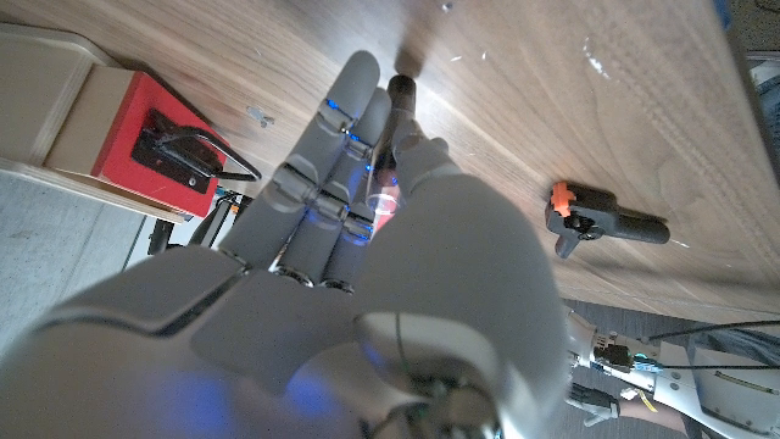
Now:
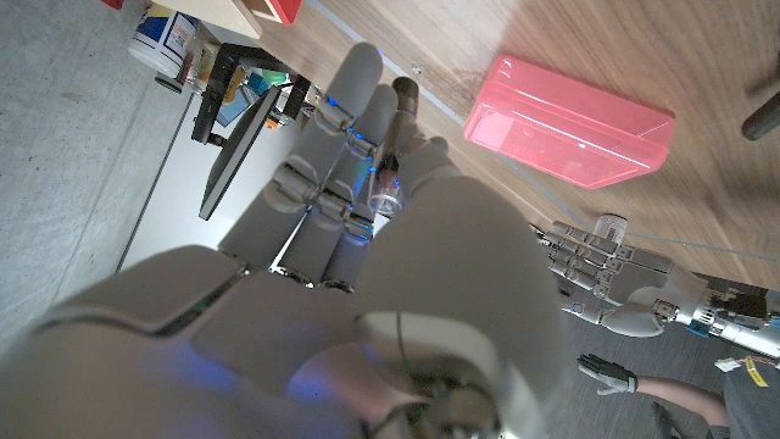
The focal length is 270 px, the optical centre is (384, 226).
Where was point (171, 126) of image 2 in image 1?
[132, 227]
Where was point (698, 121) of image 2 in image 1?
[539, 232]
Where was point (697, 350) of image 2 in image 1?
hidden
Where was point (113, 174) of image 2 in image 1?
[67, 293]
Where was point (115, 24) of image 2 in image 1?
hidden
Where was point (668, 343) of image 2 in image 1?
hidden
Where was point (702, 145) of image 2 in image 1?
[553, 243]
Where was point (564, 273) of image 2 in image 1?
hidden
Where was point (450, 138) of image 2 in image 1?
hidden
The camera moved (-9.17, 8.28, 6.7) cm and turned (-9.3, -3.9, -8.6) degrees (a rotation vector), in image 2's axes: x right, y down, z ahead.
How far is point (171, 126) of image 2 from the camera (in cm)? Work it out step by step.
Match in image 1: (132, 227)
Lens distortion: small, but non-square pixels can throw off triangulation
Estimated depth ≈ 177.8 cm
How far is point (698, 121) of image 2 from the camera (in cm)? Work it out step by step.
Match in image 1: (539, 232)
Lens distortion: small, but non-square pixels can throw off triangulation
Estimated depth ≈ 27.7 cm
